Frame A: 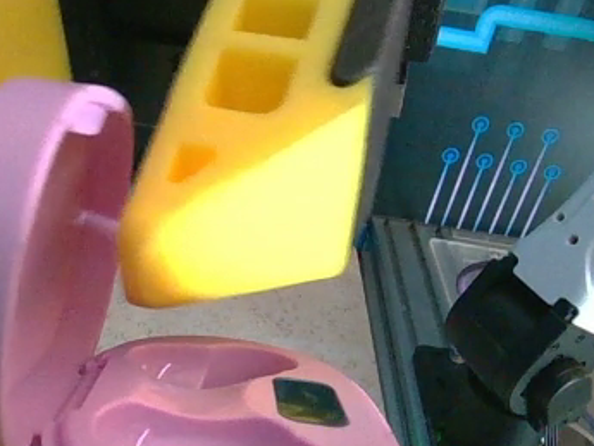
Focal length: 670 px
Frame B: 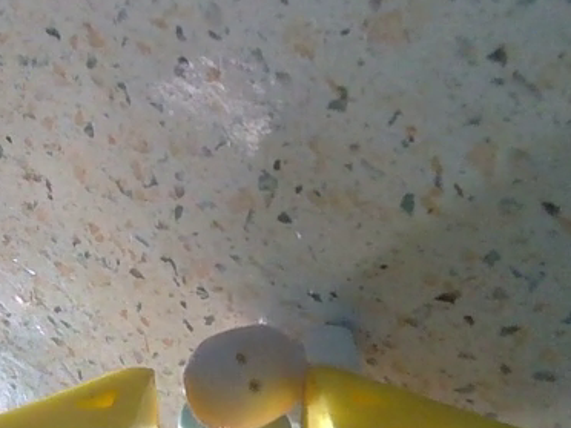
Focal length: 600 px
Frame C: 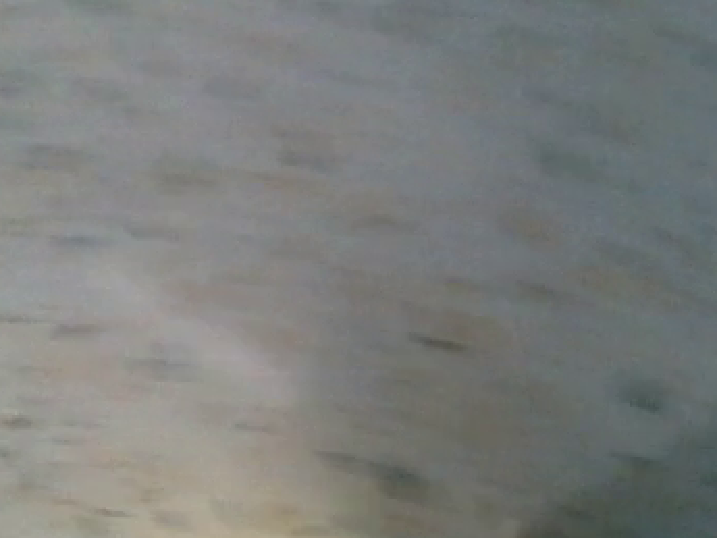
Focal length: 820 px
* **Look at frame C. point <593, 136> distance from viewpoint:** 6.8 cm
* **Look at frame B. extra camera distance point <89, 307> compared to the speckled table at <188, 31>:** 3.7 cm
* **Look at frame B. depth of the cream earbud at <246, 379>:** 9.0 cm
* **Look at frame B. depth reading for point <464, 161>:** 7.9 cm
